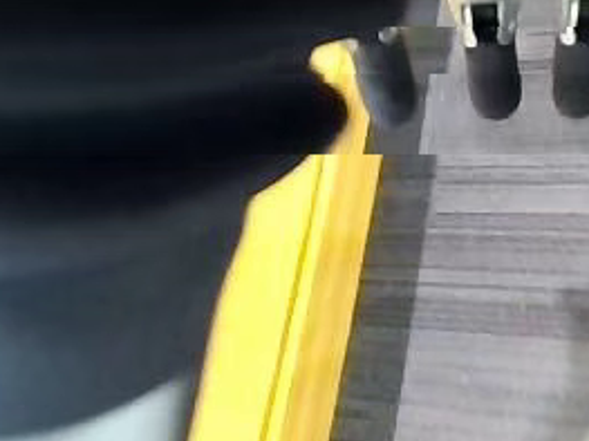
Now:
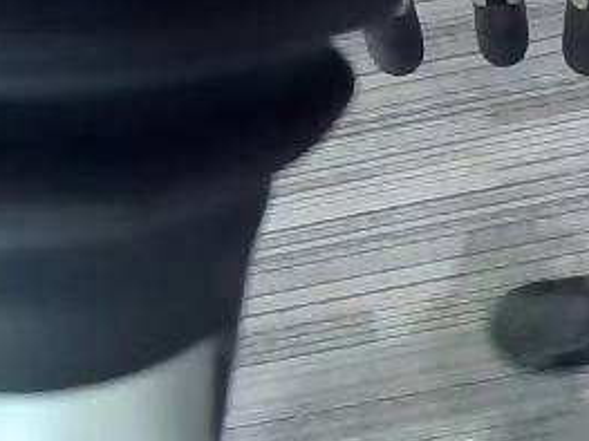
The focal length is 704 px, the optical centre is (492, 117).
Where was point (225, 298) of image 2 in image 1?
on the gripper
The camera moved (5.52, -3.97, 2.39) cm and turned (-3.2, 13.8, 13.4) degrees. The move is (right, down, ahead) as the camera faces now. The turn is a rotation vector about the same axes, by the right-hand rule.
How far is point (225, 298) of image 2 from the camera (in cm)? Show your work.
Match in image 1: it moves with the camera, so can't triangulate
Estimated depth ≈ 8.8 cm
